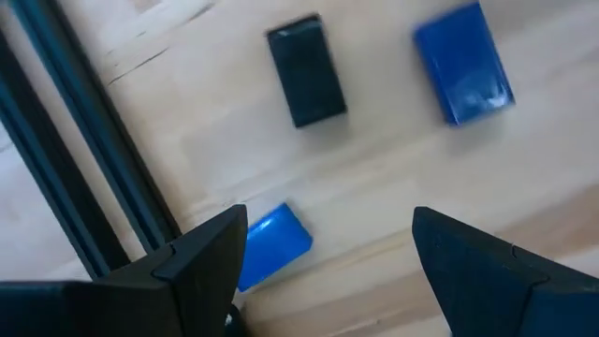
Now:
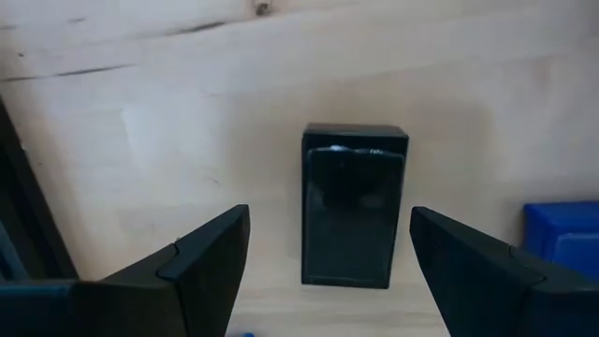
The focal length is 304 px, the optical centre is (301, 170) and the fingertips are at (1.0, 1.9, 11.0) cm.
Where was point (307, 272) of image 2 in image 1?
[295, 116]
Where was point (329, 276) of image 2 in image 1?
[308, 113]
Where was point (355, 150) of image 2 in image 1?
[293, 29]
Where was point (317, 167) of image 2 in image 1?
[278, 47]
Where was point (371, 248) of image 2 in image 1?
[324, 85]
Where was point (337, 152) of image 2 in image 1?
[285, 34]
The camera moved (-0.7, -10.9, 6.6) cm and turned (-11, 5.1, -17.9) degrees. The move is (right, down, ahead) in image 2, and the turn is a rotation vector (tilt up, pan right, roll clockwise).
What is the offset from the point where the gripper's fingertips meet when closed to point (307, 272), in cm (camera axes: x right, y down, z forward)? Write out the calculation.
Match in image 1: (295, 116)
Lens distortion: small
Without the rotation = (295, 116) rotated by (11, -5.1, 17.9) degrees = (294, 50)
Disparity in y = 50 - 272 = -222 px
Pixels from centre = 50 - 170 = -120 px
Depth = (focal length · move down - pixels from centre · move ahead) / disparity = (304 · (-10.9) - (-120) · 6.6) / (-222) = (-3313.6 - (-792)) / (-222) = -2521.6 / (-222) = 11.4 cm
Right of the camera = (x - centre x) · depth / focal length = (307 - 301) · 11.4 / 304 = 0.2 cm
Down from the camera = (y - centre y) · depth / focal length = (272 - 170) · 11.4 / 304 = 3.8 cm
Offset = (right, down, depth) - fingertips = (0.2, 3.8, 11.4) - (1.0, 1.9, 11.0) = (-0.8, 1.9, 0.4) cm
Between the fingers? no
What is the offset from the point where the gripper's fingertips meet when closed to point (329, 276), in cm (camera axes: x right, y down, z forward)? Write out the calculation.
Match in image 1: (308, 113)
Lens distortion: small
Without the rotation = (308, 113) rotated by (11, -5.1, 17.9) degrees = (308, 52)
Disparity in y = 52 - 276 = -224 px
Pixels from centre = 52 - 170 = -118 px
Depth = (focal length · move down - pixels from centre · move ahead) / disparity = (304 · (-10.9) - (-118) · 6.6) / (-224) = (-3313.6 - (-778.8)) / (-224) = -2534.8 / (-224) = 11.3 cm
Right of the camera = (x - centre x) · depth / focal length = (329 - 301) · 11.3 / 304 = 1.0 cm
Down from the camera = (y - centre y) · depth / focal length = (276 - 170) · 11.3 / 304 = 3.9 cm
Offset = (right, down, depth) - fingertips = (1.0, 3.9, 11.3) - (1.0, 1.9, 11.0) = (0.0, 2.0, 0.3) cm
Between the fingers? no
